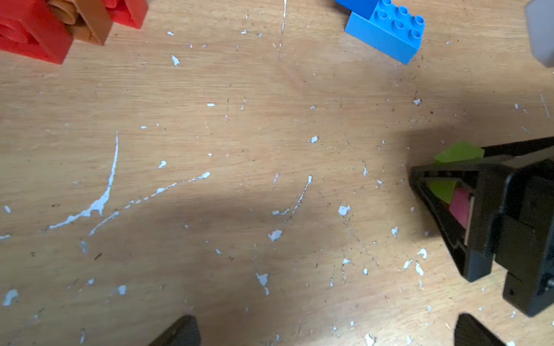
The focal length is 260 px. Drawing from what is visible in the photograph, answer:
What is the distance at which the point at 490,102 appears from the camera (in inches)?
8.79

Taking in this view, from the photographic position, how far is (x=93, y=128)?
176 millimetres

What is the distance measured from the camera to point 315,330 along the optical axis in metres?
0.155

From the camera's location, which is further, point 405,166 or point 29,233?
point 405,166

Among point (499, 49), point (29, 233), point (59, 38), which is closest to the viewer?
point (29, 233)

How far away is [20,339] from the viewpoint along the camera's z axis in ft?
0.472

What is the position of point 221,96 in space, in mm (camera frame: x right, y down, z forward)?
(-36, -49, 192)

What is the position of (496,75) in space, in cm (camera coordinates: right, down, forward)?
(22.1, -9.3, 23.4)

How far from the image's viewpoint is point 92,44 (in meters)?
0.192

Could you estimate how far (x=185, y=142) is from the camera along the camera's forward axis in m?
0.180

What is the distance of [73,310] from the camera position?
0.488ft

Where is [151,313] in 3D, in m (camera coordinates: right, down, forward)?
(-0.065, 0.070, 0.151)

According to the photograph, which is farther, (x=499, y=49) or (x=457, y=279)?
(x=499, y=49)

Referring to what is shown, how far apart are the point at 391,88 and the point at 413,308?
0.530 feet

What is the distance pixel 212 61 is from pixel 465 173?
185 mm

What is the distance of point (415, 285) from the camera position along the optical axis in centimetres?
16.8

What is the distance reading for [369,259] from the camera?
170 millimetres

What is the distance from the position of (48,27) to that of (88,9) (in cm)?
2.2

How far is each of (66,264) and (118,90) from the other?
3.85 inches

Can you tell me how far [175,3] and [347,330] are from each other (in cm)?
24.3

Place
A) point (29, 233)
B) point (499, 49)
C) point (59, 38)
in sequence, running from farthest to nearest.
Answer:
point (499, 49), point (59, 38), point (29, 233)

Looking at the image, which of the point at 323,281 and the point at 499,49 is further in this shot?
the point at 499,49

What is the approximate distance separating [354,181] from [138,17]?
179 millimetres
